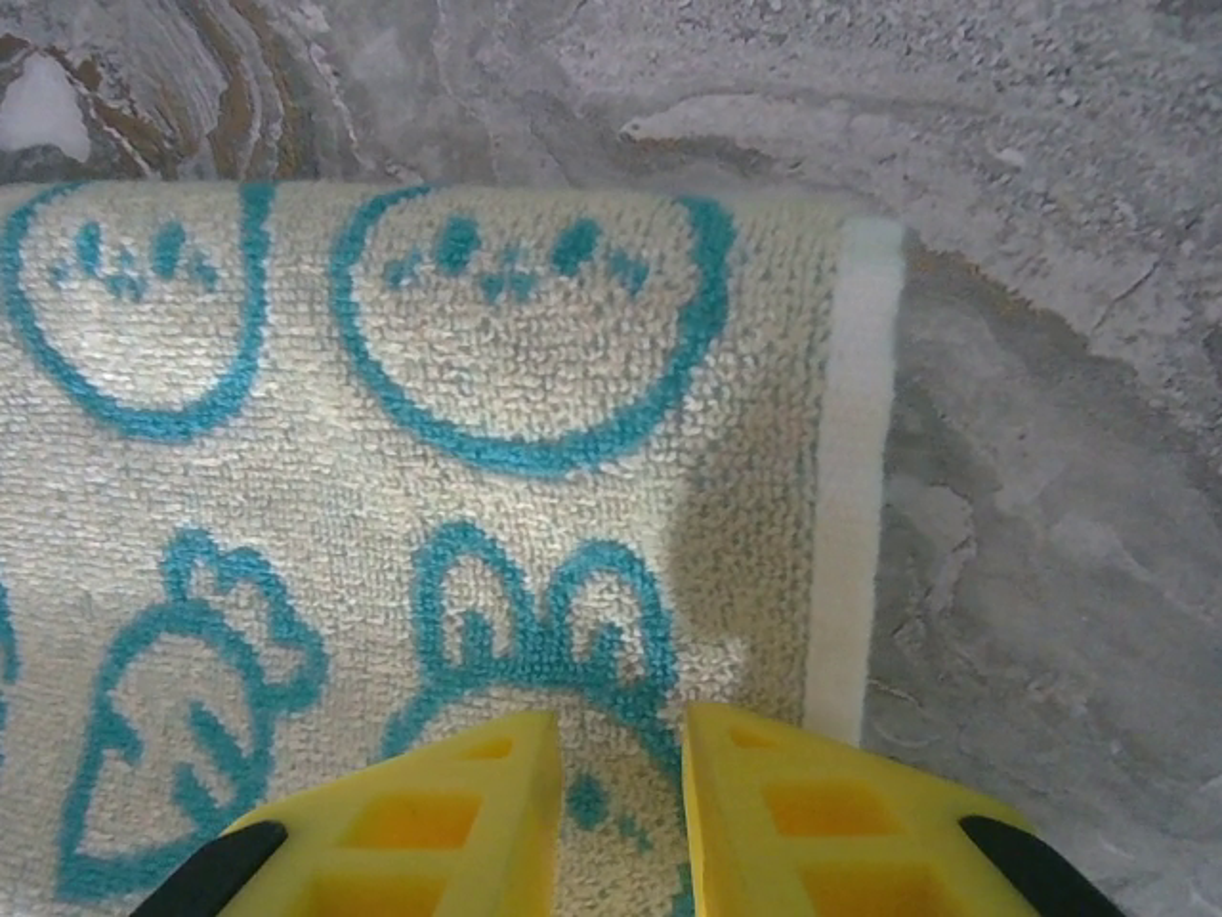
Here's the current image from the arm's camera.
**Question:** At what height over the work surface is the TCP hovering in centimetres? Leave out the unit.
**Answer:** 2.0

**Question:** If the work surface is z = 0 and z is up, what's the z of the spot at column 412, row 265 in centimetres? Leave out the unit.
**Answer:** 2.1

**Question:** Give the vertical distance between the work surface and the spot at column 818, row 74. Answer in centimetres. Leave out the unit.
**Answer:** 0.0

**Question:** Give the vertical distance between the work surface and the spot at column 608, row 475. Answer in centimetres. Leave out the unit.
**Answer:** 1.8

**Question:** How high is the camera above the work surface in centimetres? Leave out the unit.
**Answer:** 10.8

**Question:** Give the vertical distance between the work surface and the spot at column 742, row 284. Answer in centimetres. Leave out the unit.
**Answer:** 1.9

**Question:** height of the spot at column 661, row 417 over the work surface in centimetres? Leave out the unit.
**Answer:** 1.9

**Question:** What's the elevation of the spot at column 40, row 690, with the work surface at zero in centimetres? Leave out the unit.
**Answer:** 1.7

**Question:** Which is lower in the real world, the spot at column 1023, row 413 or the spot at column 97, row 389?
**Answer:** spot at column 1023, row 413

